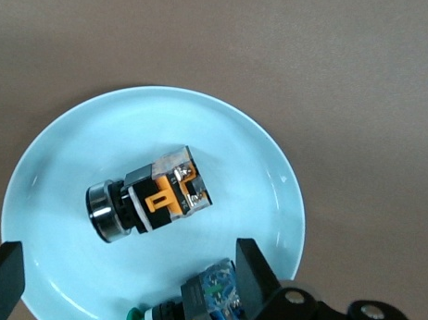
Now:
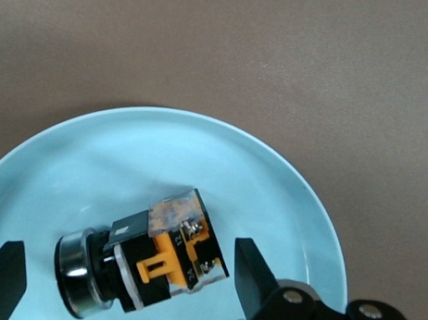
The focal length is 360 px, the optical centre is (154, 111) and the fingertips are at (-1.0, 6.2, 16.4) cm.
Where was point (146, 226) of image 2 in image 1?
[150, 173]
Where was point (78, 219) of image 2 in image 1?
[100, 175]
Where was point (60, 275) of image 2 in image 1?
[92, 213]
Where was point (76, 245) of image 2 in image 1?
[101, 192]
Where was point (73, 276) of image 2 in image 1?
[101, 214]
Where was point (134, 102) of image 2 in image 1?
[134, 83]
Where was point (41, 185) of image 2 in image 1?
[69, 153]
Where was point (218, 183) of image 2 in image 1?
[204, 141]
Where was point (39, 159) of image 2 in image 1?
[65, 134]
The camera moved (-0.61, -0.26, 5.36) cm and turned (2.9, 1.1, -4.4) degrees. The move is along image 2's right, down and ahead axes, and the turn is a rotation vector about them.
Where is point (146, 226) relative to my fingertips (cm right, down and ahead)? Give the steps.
In image 1: (150, 173)
Lens distortion: small
Corrected for the turn = (150, 173) rotated by (-2.9, -1.1, 4.4) degrees = (138, 191)
Parallax in y = 191 - 226 = -35 px
Pixels from centre = 191 - 111 = 80 px
Depth = (focal length × move down - pixels from centre × move ahead) / parallax = (360 × (-0.26) - 80 × 5.36) / (-35) = (-93.6 - 428.8) / (-35) = -522.4 / (-35) = 14.9 cm
Right of the camera = (x - centre x) × depth / focal length = (146 - 154) × 14.9 / 360 = -0.3 cm
Down from the camera = (y - centre y) × depth / focal length = (226 - 111) × 14.9 / 360 = 4.8 cm
Offset = (right, down, depth) - fingertips = (-0.3, 4.8, 14.9) - (-1.0, 6.2, 16.4) = (0.7, -1.4, -1.5) cm
Is that point where the fingertips would close? maybe
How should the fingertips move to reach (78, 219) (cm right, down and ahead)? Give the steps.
In image 1: (100, 175)
Lens distortion: small
Corrected for the turn = (100, 175) rotated by (-2.9, -1.1, 4.4) degrees = (87, 190)
Parallax in y = 190 - 219 = -29 px
Pixels from centre = 190 - 111 = 79 px
Depth = (focal length × move down - pixels from centre × move ahead) / parallax = (360 × (-0.26) - 79 × 5.36) / (-29) = (-93.6 - 423.44) / (-29) = -517.04 / (-29) = 17.8 cm
Right of the camera = (x - centre x) × depth / focal length = (78 - 154) × 17.8 / 360 = -3.8 cm
Down from the camera = (y - centre y) × depth / focal length = (219 - 111) × 17.8 / 360 = 5.3 cm
Offset = (right, down, depth) - fingertips = (-3.8, 5.3, 17.8) - (-1.0, 6.2, 16.4) = (-2.8, -0.9, 1.4) cm
Is that point where the fingertips would close? maybe
